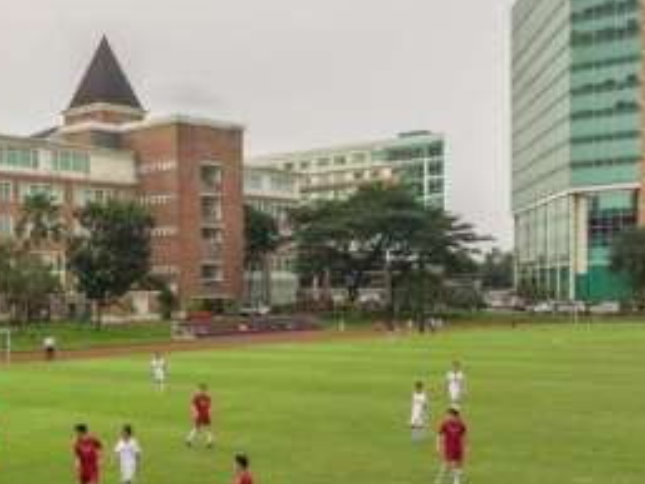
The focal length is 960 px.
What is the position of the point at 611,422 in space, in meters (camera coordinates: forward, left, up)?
(28.80, -8.19, -5.31)

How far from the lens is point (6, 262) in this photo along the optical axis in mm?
72604

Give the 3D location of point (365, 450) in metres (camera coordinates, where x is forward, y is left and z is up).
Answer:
(23.70, -1.02, -5.19)

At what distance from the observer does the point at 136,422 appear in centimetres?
2814

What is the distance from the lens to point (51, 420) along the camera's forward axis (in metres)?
28.5

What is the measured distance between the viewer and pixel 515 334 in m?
80.3

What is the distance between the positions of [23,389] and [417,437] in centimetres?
1934

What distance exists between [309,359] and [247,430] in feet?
87.9

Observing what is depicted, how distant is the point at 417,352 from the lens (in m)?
59.7

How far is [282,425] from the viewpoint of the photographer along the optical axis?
91.1ft

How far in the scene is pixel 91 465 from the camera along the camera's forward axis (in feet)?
52.8

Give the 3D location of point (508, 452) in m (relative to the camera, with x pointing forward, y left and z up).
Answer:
(23.48, -4.38, -5.11)

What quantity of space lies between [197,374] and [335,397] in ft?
37.8

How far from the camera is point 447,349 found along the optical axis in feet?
204

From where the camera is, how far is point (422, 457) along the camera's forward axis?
22.6m
